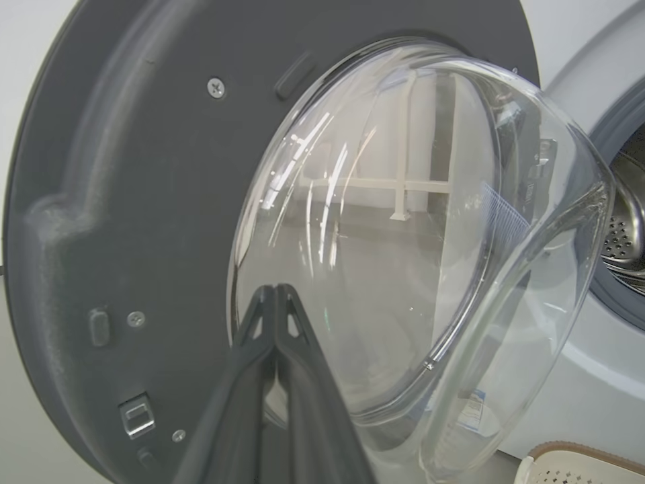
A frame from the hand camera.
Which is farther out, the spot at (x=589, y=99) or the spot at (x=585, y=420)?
the spot at (x=585, y=420)
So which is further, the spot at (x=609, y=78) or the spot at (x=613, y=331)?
the spot at (x=613, y=331)
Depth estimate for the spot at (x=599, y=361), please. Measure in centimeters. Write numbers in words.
forty-three centimetres
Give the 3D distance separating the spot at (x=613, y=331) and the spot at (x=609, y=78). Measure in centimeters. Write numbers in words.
twenty-eight centimetres
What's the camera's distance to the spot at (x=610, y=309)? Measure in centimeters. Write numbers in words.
forty-two centimetres
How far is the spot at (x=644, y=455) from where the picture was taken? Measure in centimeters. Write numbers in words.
forty-four centimetres
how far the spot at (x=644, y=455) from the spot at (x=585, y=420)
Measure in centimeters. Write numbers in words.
seven centimetres
